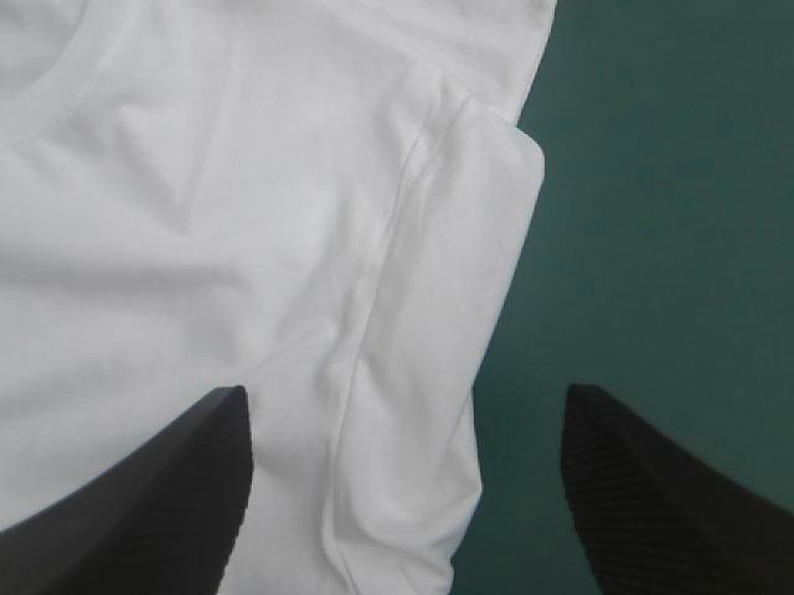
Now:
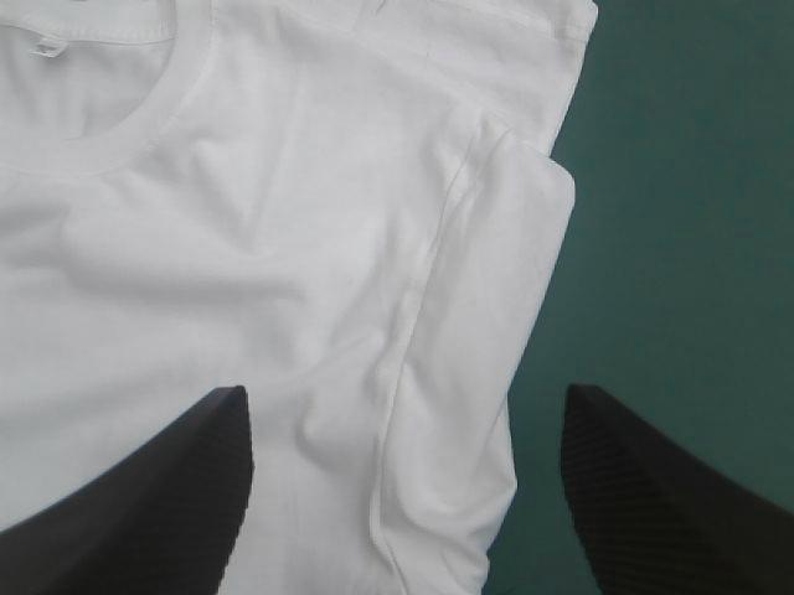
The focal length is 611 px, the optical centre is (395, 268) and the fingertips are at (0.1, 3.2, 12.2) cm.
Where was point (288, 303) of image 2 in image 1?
[229, 291]
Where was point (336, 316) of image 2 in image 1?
[283, 306]
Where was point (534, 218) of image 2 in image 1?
[499, 196]
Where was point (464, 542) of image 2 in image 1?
[425, 553]
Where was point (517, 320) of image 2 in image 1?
[482, 309]
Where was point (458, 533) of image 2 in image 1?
[418, 544]
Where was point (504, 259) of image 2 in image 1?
[466, 242]
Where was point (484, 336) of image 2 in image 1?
[445, 327]
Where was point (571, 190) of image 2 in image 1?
[540, 164]
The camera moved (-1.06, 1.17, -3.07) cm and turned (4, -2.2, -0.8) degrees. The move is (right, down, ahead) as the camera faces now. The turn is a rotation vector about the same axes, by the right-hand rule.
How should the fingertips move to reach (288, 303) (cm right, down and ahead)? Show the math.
Same point in image 1: (229, 291)
Lens distortion: small
With the camera's turn undone = (229, 291) rotated by (-4, 2.2, 0.8) degrees = (253, 331)
Disparity in x = 253 - 288 = -35 px
Pixels from centre = 253 - 395 = -142 px
Depth = (focal length * move right - pixels from centre * move ahead) / disparity = (611 * (-1.06) - (-142) * (-3.07)) / (-35) = (-647.66 - 435.94) / (-35) = -1083.6 / (-35) = 31.0 cm
Right of the camera = (x - centre x) * depth / focal length = (288 - 395) * 31.0 / 611 = -5.4 cm
Down from the camera = (y - centre y) * depth / focal length = (303 - 268) * 31.0 / 611 = 1.8 cm
Offset = (right, down, depth) - fingertips = (-5.4, 1.8, 31.0) - (0.1, 3.2, 12.2) = (-5.5, -1.4, 18.8) cm
Would the fingertips close on that exact spot? no
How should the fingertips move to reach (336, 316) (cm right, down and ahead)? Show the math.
Same point in image 1: (283, 306)
Lens distortion: small
With the camera's turn undone = (283, 306) rotated by (-4, 2.2, 0.8) degrees = (306, 347)
Disparity in y = 347 - 316 = 31 px
Pixels from centre = 347 - 268 = 79 px
Depth = (focal length * move down - pixels from centre * move ahead) / disparity = (611 * 1.17 - 79 * (-3.07)) / 31 = (714.87 - (-242.53)) / 31 = 957.4 / 31 = 30.9 cm
Right of the camera = (x - centre x) * depth / focal length = (336 - 395) * 30.9 / 611 = -3.0 cm
Down from the camera = (y - centre y) * depth / focal length = (316 - 268) * 30.9 / 611 = 2.4 cm
Offset = (right, down, depth) - fingertips = (-3.0, 2.4, 30.9) - (0.1, 3.2, 12.2) = (-3.1, -0.8, 18.7) cm
Would the fingertips close on that exact spot? no
